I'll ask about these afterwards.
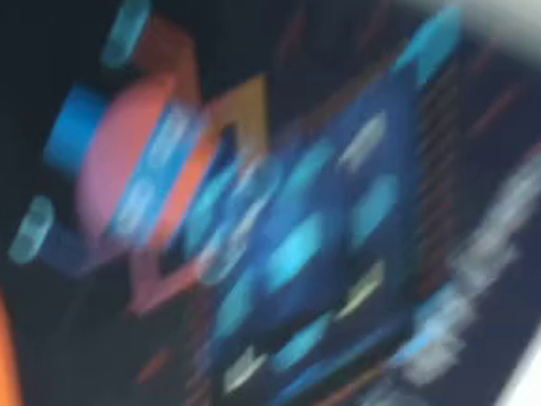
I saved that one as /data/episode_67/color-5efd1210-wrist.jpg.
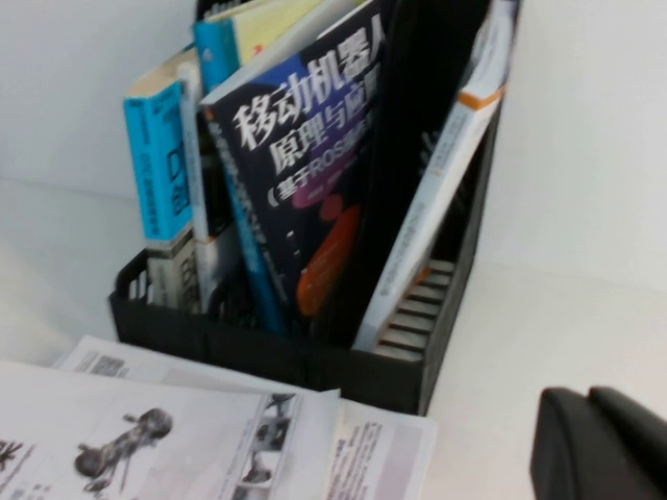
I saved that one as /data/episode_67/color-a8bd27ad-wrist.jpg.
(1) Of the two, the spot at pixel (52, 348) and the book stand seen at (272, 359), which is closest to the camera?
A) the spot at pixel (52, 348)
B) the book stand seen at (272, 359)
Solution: B)
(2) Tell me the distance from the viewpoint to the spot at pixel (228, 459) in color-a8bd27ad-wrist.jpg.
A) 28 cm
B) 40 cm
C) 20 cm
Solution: B)
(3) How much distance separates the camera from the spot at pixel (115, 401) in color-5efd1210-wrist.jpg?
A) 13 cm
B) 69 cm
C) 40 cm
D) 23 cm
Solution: D)
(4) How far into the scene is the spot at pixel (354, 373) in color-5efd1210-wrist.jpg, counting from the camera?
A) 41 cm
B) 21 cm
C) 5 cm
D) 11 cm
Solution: B)
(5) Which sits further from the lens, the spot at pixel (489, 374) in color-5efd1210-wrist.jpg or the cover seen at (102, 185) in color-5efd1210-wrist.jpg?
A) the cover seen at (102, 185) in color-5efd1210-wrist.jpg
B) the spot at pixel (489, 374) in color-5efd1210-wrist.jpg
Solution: A)
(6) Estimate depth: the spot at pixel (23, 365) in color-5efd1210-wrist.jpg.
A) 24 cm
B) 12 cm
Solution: A)
